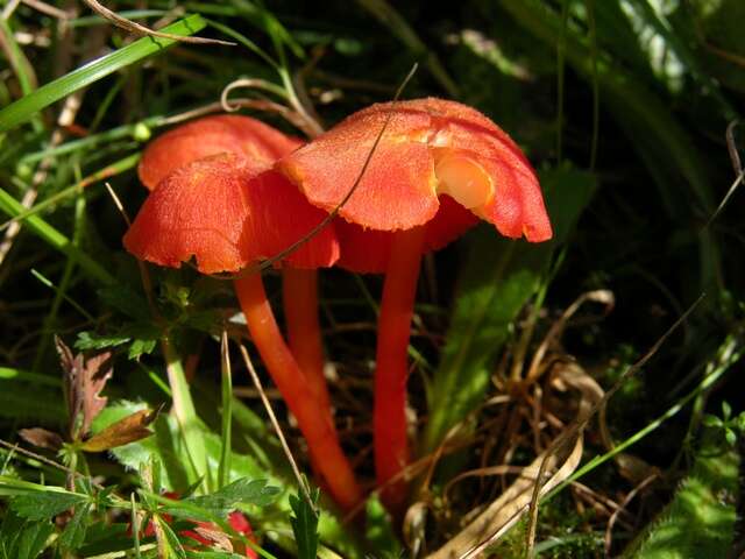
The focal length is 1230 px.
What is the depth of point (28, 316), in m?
0.22
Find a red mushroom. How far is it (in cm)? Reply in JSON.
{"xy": [413, 218], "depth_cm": 15.4}
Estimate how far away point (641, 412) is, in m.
0.20
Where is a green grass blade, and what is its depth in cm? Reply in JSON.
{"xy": [495, 305], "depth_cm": 20.5}
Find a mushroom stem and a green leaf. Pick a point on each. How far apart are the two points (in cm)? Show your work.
Mushroom stem: pixel (396, 363), depth ≈ 18.6 cm
Green leaf: pixel (228, 499), depth ≈ 16.0 cm
Difference in the image plane ≈ 2.7 cm
Depth difference = 18.6 - 16.0 = 2.6 cm
Total distance = √(difference in the image plane² + depth difference²) = √(2.7² + 2.6²) = 3.7 cm
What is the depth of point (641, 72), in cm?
22.4
